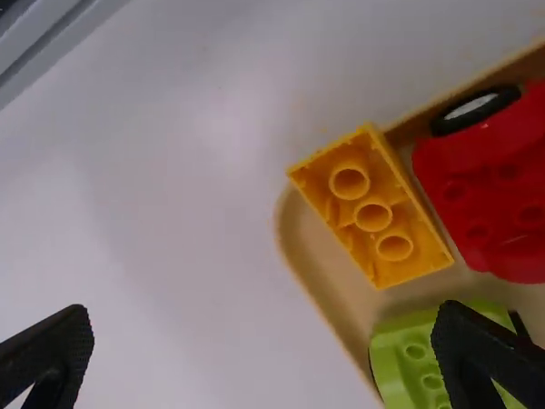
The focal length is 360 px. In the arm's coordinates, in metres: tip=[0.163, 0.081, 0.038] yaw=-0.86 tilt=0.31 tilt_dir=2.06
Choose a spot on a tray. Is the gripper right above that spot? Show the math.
Tray: pixel (306, 244)
Spot straight below the gripper: (309, 215)
Gap right in the image ≈ 0.000 m
Gap up in the image ≈ -0.014 m
Image right, in the arm's axes = (cos(yaw), sin(yaw)) = (cos(-0.86), sin(-0.86)) = (0.652, -0.758)
Image up, in the arm's axes = (-sin(yaw), cos(yaw)) = (0.758, 0.652)
Move = gap right × image right + gap up × image up = 0.000 × (0.652, -0.758) + (-0.014) × (0.758, 0.652) = (-0.011, -0.009) m
New position = tip + move = (0.163, 0.081) + (-0.011, -0.009) = (0.152, 0.072) m
Distance to move = √((-0.011)² + (-0.009)²) = 0.014 m
Lined up (within 0.02 m)? 0.014 < 0.02, so yes
